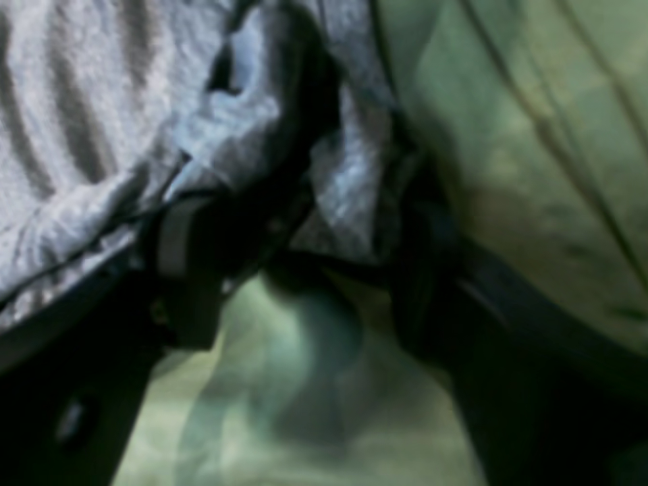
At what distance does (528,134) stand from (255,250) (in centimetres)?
7.8

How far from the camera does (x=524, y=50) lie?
0.102 m

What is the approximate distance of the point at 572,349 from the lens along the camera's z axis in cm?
5.8

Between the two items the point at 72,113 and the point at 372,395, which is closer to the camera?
the point at 372,395

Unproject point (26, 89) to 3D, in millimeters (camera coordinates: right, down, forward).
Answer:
(-168, -87, 198)

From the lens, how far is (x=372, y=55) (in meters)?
0.128

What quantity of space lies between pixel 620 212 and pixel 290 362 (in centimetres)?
9.6

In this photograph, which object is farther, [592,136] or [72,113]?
[72,113]

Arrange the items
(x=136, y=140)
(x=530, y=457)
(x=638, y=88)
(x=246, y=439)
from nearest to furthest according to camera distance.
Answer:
1. (x=530, y=457)
2. (x=638, y=88)
3. (x=246, y=439)
4. (x=136, y=140)

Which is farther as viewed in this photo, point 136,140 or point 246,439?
point 136,140

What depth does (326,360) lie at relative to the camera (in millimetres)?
114

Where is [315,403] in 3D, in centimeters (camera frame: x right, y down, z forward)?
(-0.3, 5.0, 11.5)

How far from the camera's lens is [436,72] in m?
0.115

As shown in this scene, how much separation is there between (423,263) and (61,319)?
0.071m

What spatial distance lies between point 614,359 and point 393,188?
0.182 ft

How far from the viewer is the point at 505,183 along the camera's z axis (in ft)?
0.323

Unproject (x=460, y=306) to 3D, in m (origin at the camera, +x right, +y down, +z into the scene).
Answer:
(0.027, 0.013, 0.076)

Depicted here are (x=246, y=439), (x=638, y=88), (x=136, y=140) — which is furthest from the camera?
(x=136, y=140)

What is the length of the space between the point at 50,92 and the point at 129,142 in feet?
0.210

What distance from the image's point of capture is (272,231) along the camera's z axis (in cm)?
10.2

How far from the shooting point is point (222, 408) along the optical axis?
12.6cm

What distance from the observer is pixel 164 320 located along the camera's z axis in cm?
8.6

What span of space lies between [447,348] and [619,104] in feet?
0.230
